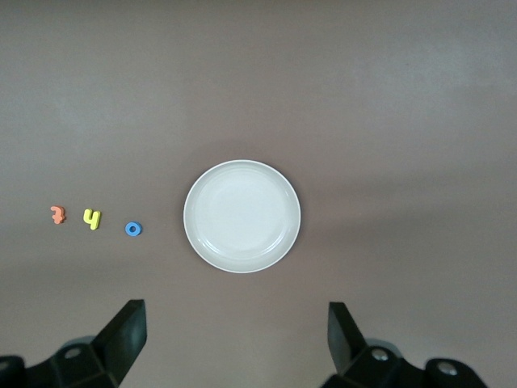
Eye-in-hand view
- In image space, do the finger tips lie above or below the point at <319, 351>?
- Above
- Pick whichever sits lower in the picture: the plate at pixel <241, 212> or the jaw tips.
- The jaw tips
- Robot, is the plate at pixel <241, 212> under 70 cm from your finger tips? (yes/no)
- Yes
